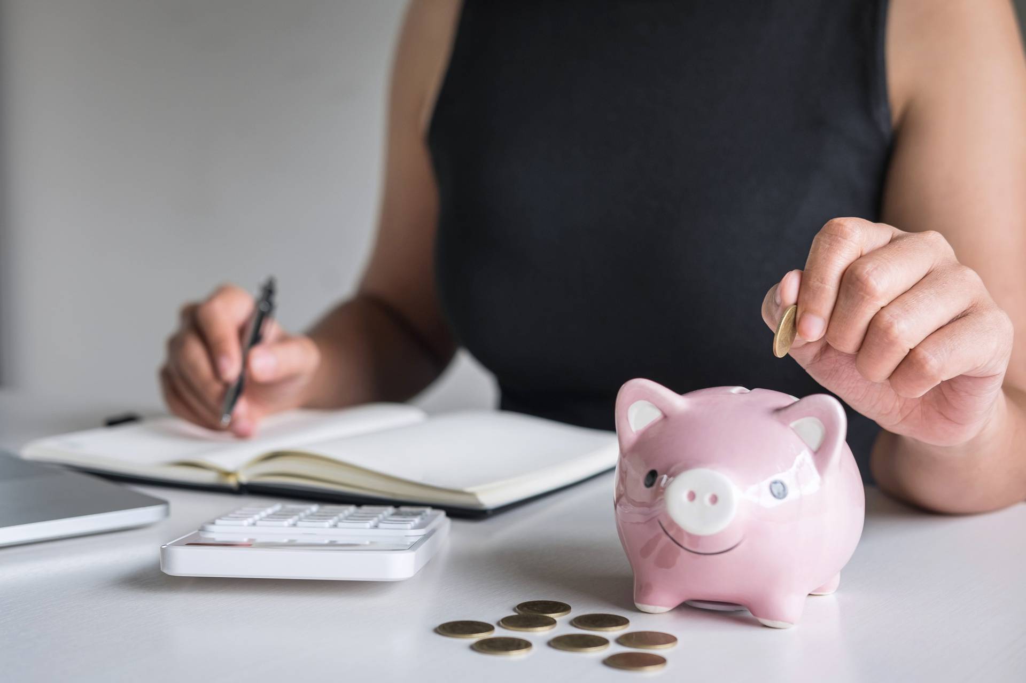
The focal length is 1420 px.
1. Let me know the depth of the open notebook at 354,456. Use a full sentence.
Along the camera's viewing axis, the open notebook at 354,456 is 0.706 metres out.
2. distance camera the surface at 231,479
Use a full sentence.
From where the picture was taken, the surface at 231,479 is about 0.733 metres away.
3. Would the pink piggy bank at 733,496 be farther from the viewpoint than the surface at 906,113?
Nope.
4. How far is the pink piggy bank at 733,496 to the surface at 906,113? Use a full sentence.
The segment joining the pink piggy bank at 733,496 and the surface at 906,113 has a length of 0.399 metres.
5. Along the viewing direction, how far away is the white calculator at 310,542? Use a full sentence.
From where the picture was taken, the white calculator at 310,542 is about 0.573 metres away.
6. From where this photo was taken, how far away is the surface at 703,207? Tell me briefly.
The surface at 703,207 is at a depth of 0.887 metres.
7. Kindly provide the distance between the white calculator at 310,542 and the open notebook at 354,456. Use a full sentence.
A straight line from the white calculator at 310,542 to the open notebook at 354,456 would be 0.135 metres long.
